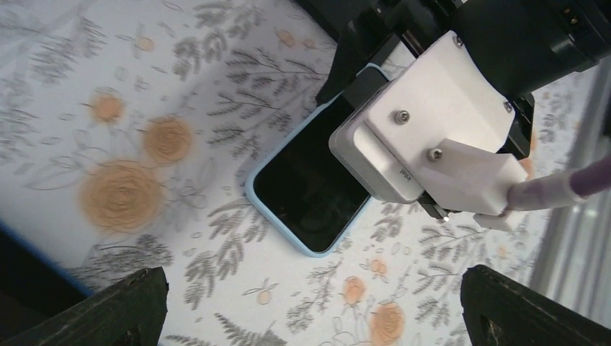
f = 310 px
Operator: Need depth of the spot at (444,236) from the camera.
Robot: Estimated at 26.6 cm.
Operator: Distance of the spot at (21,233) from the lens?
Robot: Estimated at 15.7 cm.
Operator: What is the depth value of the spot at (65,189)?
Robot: Looks like 16.8 cm.
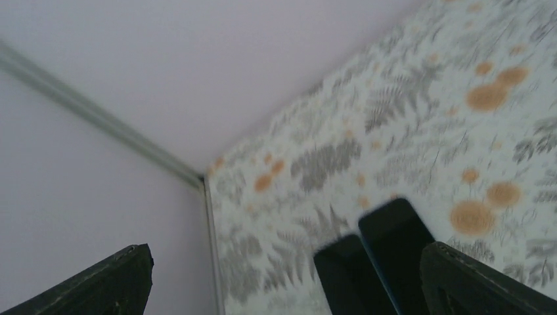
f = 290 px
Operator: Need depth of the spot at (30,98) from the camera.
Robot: Estimated at 42.9 cm.
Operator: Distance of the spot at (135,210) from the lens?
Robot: Estimated at 47.3 cm.
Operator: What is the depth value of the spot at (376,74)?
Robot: Looks like 51.5 cm.
